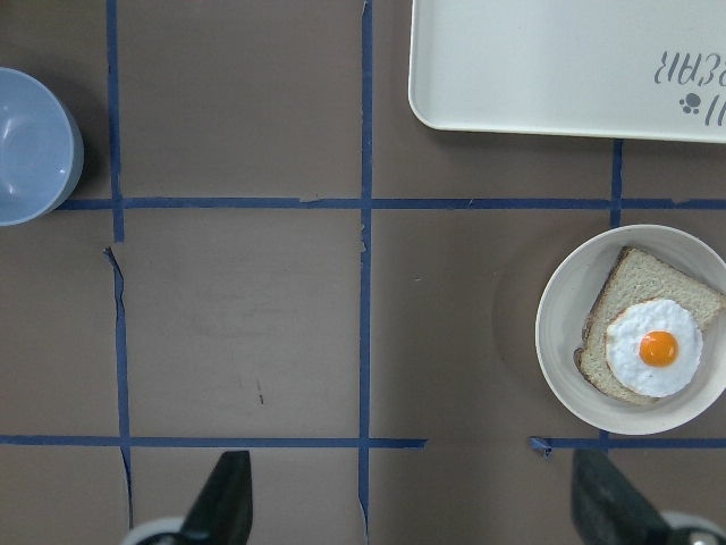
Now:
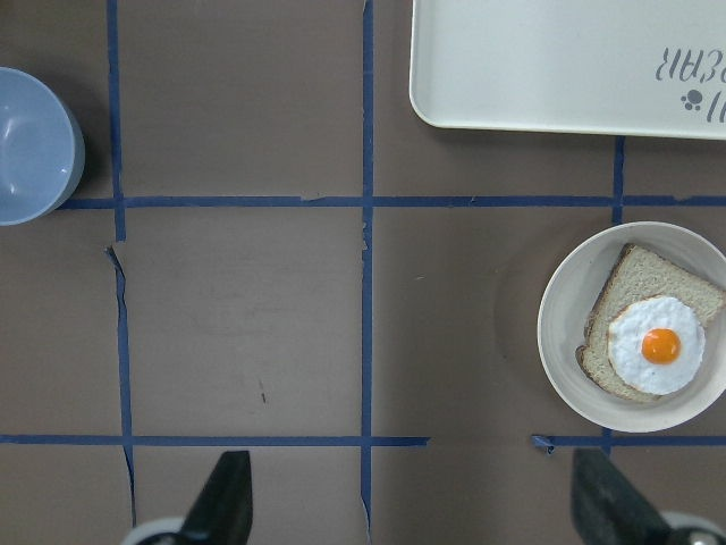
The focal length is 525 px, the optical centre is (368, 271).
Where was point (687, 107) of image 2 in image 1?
[686, 110]
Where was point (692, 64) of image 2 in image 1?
[690, 67]
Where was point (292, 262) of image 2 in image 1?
[290, 264]
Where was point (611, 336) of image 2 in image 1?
[609, 339]
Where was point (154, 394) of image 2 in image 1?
[152, 395]
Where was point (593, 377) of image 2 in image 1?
[591, 379]
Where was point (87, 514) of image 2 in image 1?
[85, 515]
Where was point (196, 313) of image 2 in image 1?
[195, 315]
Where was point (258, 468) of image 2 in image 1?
[256, 469]
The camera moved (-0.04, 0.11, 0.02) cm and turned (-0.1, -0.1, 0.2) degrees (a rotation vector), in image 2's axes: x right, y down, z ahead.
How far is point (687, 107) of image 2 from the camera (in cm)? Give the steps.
Match in image 1: (686, 110)
Lens distortion: small
Corrected for the turn = (686, 110) rotated by (0.1, 0.1, -0.2) degrees = (687, 108)
Shift in y = 108 - 107 = 1 px, too small to triangulate
Depth by eye: about 49.5 cm
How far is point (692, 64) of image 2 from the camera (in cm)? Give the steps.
Match in image 1: (690, 67)
Lens distortion: small
Corrected for the turn = (690, 67) rotated by (0.1, 0.1, -0.2) degrees = (691, 65)
Shift in x = 691 - 692 = -1 px, too small to triangulate
Depth by eye: about 49.2 cm
